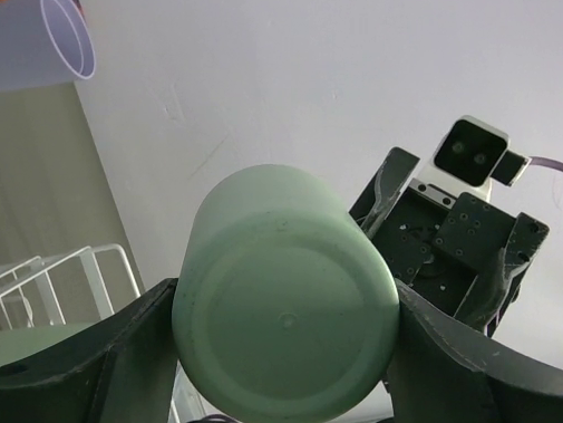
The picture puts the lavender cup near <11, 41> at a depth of 39 centimetres.
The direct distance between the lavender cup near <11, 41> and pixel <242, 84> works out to 37 centimetres.
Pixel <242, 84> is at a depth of 72 centimetres.
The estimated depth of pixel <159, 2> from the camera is 69 centimetres.
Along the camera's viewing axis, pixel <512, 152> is 32 centimetres out.
